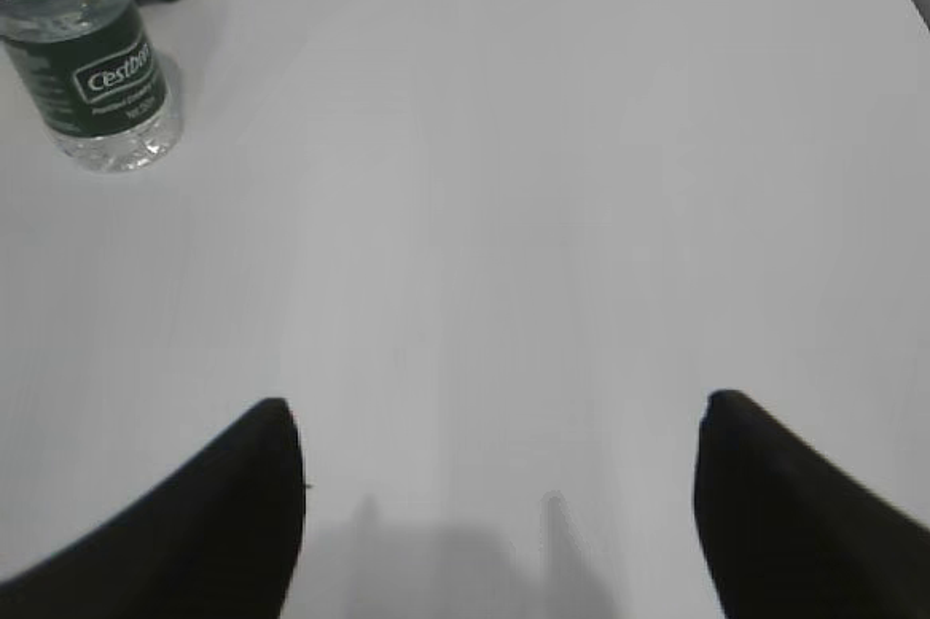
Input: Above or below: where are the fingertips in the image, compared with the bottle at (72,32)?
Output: below
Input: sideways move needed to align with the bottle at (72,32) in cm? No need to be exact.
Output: left 17
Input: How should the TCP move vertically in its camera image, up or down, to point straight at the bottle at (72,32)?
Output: up
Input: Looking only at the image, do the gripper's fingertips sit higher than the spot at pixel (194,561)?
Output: yes
